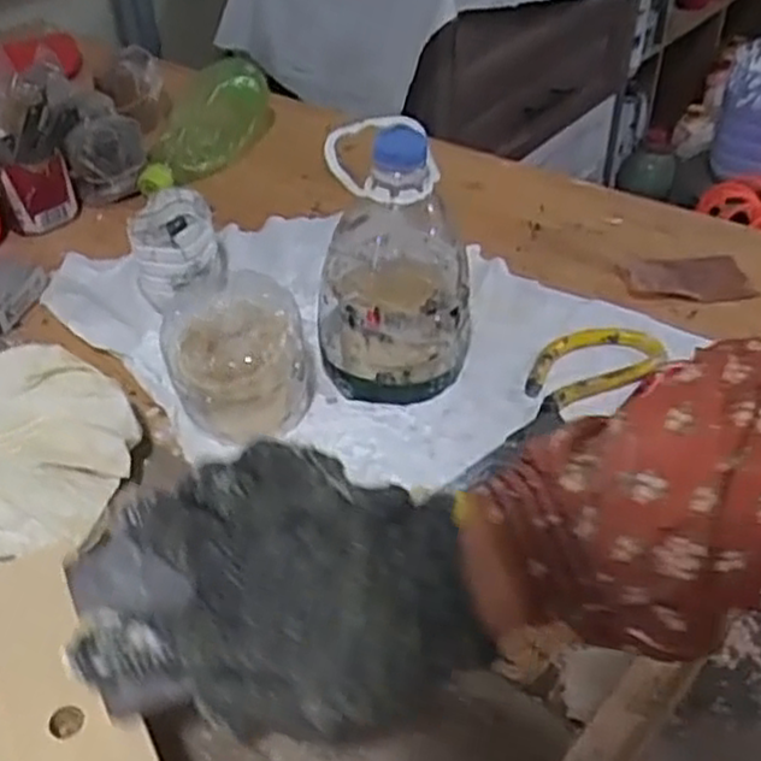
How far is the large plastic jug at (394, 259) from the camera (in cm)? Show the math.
Edge pixels: (396, 115), (396, 404)
Actual size ≈ 18.7 cm
Size in pixels = 404 - 115 = 289 px
Focal length ≈ 860 px
Distance from the camera = focal length × actual size / size in pixels = 860 × 18.7 / 289 = 55.6 cm
